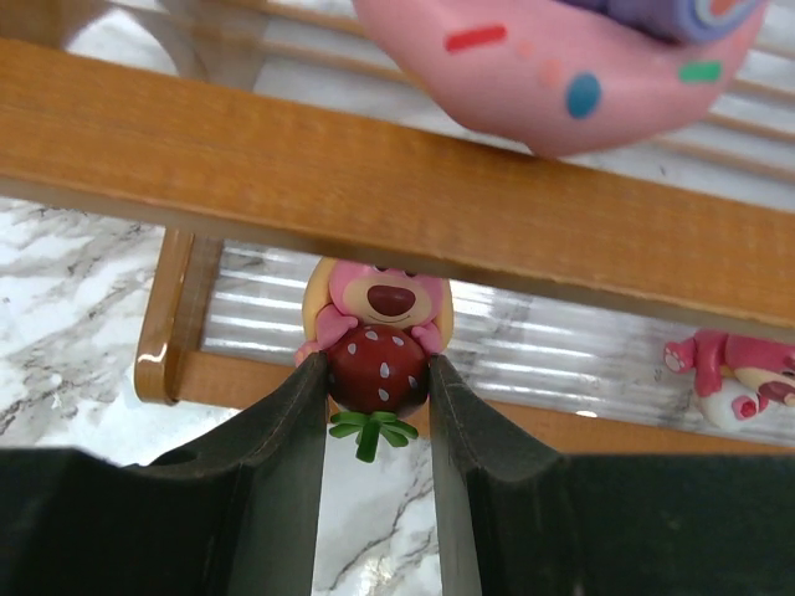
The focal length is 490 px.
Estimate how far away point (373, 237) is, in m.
0.07
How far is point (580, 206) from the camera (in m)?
0.07
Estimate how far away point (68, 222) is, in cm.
21.4
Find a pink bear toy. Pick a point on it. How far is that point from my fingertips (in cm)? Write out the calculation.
Where the fingertips would meet: at (379, 365), depth ≈ 14.9 cm
Pink bear toy: at (349, 294), depth ≈ 14.9 cm
Forward = object depth − fingertip depth = 14.9 − 14.9 = 0.0 cm
Right of the fingertips ≈ -0.9 cm
Down from the fingertips ≈ -2.2 cm
Straight-line distance = √(forward² + right² + down²) = √(0.0² + (-0.9)² + (-2.2)²) = 2.4 cm
